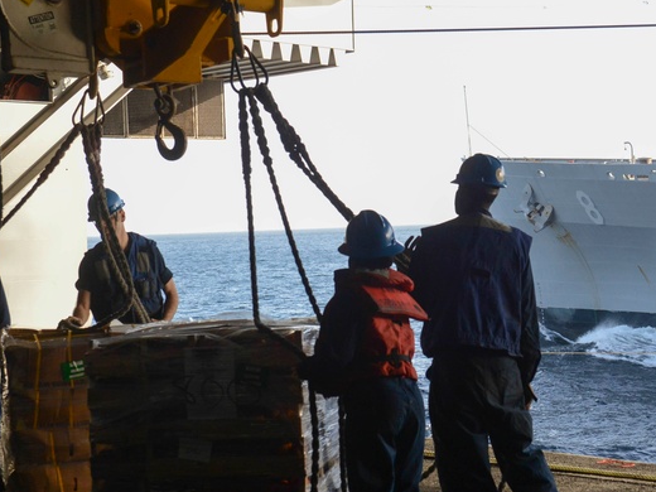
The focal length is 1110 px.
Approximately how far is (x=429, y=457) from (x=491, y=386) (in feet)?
9.37

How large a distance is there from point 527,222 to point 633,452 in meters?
14.8

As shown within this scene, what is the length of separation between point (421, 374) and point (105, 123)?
692 inches

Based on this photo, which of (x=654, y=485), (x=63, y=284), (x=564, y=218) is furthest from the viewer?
(x=564, y=218)

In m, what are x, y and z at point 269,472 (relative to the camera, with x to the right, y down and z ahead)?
(-0.23, 0.89, 4.43)

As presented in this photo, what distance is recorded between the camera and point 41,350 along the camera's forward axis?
5.55 m

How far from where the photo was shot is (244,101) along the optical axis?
4.44 meters

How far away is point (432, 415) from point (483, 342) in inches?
15.8

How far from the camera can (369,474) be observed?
4.11 m

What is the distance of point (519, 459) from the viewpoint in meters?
4.64

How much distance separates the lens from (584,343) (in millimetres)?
34162

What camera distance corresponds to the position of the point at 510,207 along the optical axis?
35346 mm

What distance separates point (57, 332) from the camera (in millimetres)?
5502

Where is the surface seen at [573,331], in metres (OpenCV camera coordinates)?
(7.82, 2.72, 35.00)

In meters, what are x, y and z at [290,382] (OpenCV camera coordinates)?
(-0.14, 0.54, 4.45)

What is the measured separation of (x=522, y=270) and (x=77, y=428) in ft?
7.81

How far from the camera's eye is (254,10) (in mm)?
4598

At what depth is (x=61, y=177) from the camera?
13.6m

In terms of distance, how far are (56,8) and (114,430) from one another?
169cm

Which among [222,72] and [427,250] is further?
[222,72]

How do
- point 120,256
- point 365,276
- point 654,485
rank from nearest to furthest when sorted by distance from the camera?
point 365,276, point 120,256, point 654,485

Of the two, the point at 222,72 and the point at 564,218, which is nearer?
the point at 222,72
